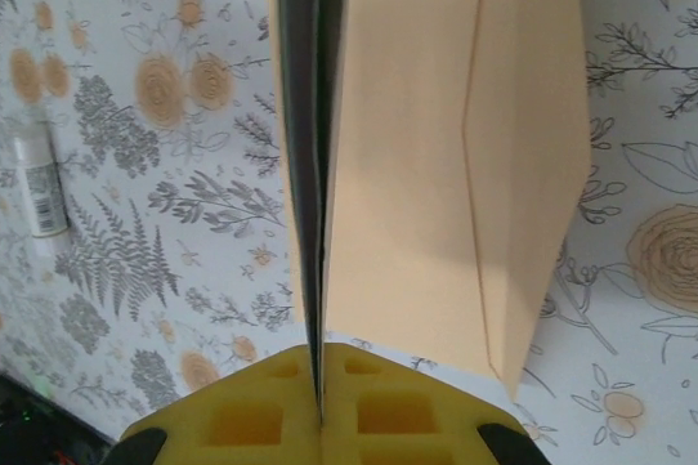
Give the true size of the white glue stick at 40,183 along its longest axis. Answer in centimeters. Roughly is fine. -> 10
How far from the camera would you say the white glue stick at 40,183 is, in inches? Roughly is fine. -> 14
